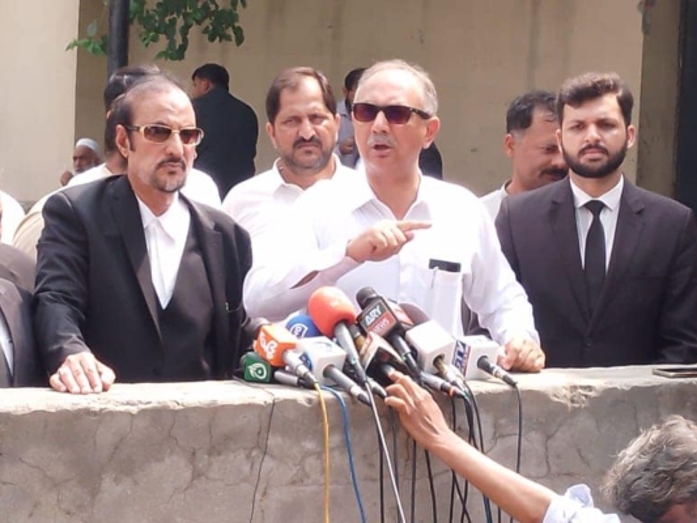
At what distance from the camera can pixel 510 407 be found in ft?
13.6

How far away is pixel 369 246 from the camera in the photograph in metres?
3.97

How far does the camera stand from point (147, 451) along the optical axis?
375 centimetres

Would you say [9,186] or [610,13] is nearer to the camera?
[610,13]

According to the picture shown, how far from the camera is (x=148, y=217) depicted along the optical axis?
4.35 meters

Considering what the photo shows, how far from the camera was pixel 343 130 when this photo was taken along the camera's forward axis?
8.58 m

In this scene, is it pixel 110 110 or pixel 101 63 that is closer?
pixel 110 110

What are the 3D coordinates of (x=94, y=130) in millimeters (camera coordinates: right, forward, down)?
(-1798, 10651, -931)

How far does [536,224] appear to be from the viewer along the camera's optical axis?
5.08m

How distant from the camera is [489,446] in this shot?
412cm

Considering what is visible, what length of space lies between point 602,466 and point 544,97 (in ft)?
6.91

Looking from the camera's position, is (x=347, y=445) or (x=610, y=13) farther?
(x=610, y=13)

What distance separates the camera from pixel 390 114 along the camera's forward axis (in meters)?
4.45

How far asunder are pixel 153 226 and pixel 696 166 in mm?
4823

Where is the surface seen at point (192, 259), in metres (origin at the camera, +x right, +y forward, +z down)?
(-0.45, 4.32, -0.01)

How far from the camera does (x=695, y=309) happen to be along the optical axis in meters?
4.96

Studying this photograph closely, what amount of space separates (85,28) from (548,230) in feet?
19.6

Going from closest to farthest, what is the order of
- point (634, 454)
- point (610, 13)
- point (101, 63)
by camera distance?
point (634, 454) < point (610, 13) < point (101, 63)

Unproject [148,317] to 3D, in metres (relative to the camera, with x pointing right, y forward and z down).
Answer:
(-0.56, 4.22, 0.16)

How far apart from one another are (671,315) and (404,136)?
116 cm

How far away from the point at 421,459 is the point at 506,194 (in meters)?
2.08

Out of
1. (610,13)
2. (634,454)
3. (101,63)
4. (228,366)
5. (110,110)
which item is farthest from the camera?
(101,63)

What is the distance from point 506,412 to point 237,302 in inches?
33.8
